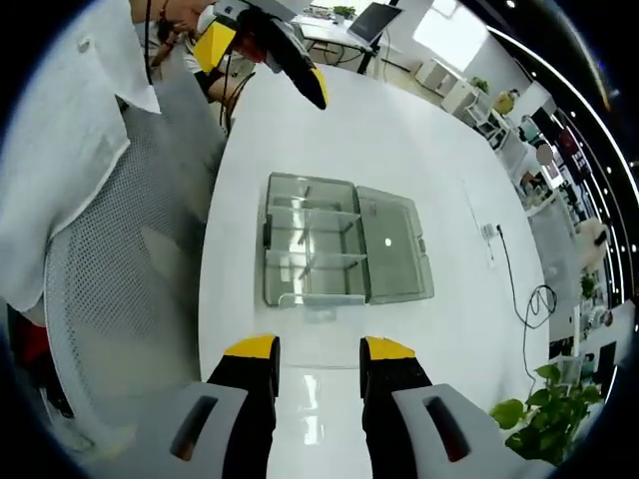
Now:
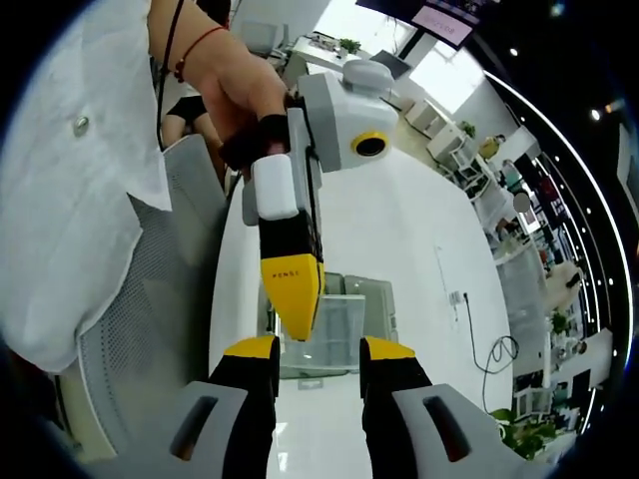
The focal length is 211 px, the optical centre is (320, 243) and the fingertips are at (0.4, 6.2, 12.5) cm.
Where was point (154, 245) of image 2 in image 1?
[144, 166]
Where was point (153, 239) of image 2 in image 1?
[142, 155]
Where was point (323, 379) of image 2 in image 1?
[336, 309]
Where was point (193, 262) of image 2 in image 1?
[191, 207]
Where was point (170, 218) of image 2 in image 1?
[160, 137]
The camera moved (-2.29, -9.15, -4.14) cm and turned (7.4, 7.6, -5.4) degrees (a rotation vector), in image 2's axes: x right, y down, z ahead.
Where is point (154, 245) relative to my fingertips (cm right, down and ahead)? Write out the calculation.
Same point in image 1: (144, 166)
Lens distortion: too large to triangulate
Depth ≈ 18.8 cm
Right of the camera ≈ -19.2 cm
Down from the camera ≈ 0.3 cm
Offset = (right, down, depth) - fingertips = (-19.2, 0.3, 18.8) - (0.4, 6.2, 12.5) = (-19.6, -5.9, 6.3) cm
Would closing now pinch that exact spot? no
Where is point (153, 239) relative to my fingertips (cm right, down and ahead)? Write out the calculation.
Same point in image 1: (142, 155)
Lens distortion: too large to triangulate
Depth ≈ 18.6 cm
Right of the camera ≈ -19.2 cm
Down from the camera ≈ -0.5 cm
Offset = (right, down, depth) - fingertips = (-19.2, -0.5, 18.6) - (0.4, 6.2, 12.5) = (-19.6, -6.7, 6.1) cm
Would closing now pinch that exact spot? no
